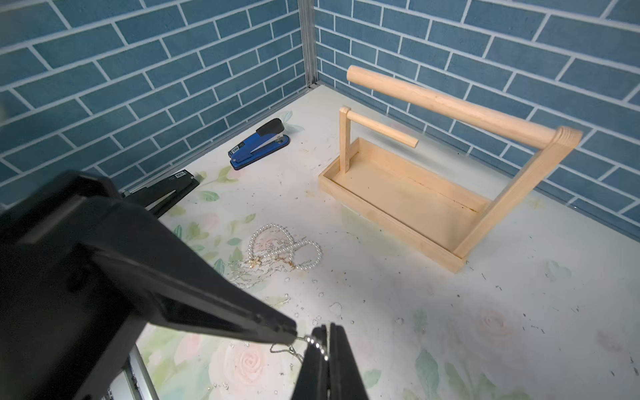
the spot at pixel (164, 362) depth from viewpoint:
13.0 in
the spot at pixel (299, 247) depth from viewpoint:
16.7 in
the spot at pixel (422, 347) depth from viewpoint:
13.0 in
the spot at pixel (275, 268) depth from viewpoint:
15.9 in
the spot at pixel (368, 305) depth from viewpoint:
14.4 in
the spot at pixel (425, 14) depth from viewpoint:
18.6 in
the spot at pixel (164, 362) to the spot at pixel (368, 305) dist:
12.4 in
